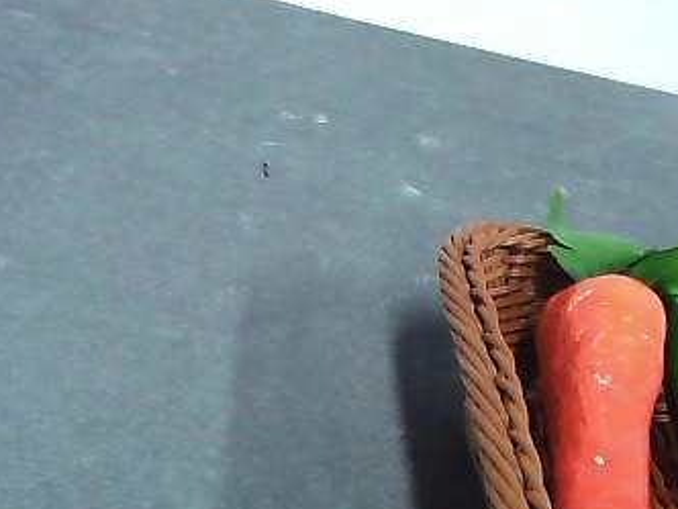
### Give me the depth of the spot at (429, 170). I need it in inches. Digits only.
20.9

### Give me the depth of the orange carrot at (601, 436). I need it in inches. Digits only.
10.7

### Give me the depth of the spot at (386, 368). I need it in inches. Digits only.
14.1

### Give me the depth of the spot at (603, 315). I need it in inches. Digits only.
11.6

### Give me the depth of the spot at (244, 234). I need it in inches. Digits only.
16.5

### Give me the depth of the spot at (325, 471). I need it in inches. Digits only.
11.9

